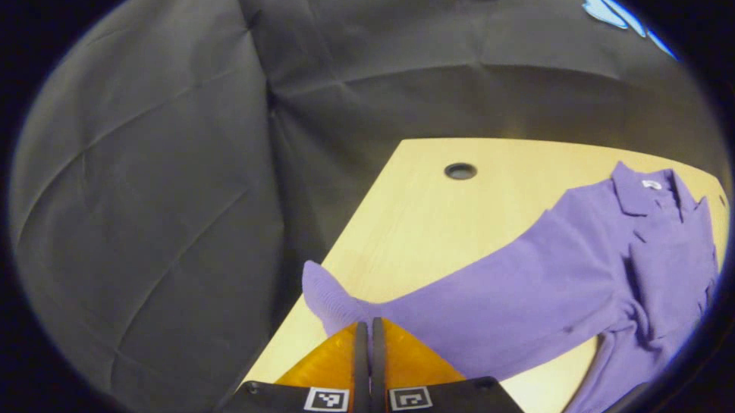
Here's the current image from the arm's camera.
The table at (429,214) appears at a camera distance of 317 millimetres.
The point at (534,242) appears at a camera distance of 219 millimetres.
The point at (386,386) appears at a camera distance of 67 millimetres.
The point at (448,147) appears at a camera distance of 489 millimetres.
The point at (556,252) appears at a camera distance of 197 millimetres.
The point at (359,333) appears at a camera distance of 114 millimetres.
